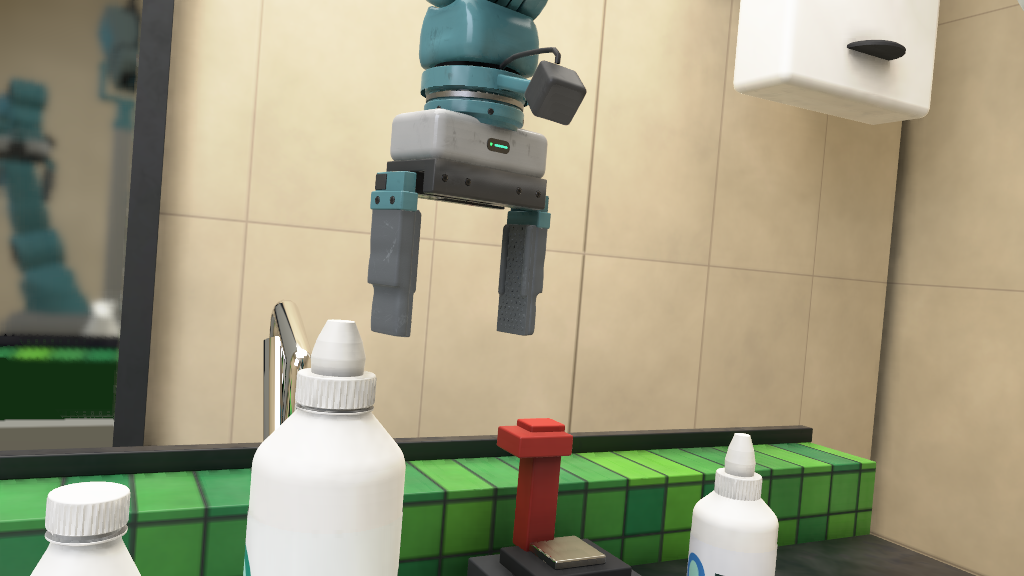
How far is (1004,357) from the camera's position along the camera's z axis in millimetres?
1606

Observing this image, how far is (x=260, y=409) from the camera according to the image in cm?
117.7

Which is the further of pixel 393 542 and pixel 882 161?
pixel 882 161

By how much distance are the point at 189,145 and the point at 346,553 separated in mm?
844

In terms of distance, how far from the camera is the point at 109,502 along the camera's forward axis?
414mm

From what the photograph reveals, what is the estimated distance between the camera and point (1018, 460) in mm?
1570

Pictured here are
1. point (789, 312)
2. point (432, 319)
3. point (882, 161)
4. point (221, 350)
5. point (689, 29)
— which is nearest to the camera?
point (221, 350)

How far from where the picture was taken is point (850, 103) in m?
1.36

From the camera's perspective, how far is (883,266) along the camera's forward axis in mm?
1815

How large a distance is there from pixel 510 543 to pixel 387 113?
759 millimetres

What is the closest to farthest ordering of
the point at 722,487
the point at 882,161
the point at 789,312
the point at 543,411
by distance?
1. the point at 722,487
2. the point at 543,411
3. the point at 789,312
4. the point at 882,161

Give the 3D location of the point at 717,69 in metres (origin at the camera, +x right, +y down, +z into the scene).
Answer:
(0.412, -0.438, 1.548)

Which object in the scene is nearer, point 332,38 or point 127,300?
point 127,300

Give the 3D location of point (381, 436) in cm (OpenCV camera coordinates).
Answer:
(-7.9, 9.0, 46.8)

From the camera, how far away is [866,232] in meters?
1.78

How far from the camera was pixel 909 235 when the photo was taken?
181.4cm

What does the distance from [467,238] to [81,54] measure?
616mm

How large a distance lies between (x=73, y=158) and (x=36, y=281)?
16.5 cm

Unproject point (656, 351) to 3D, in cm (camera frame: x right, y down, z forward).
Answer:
(28.4, 12.5, 152.0)

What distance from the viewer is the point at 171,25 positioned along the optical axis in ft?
3.42

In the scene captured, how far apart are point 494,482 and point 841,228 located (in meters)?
1.30

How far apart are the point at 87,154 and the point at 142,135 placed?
7.1 cm

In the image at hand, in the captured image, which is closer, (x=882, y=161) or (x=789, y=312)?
(x=789, y=312)
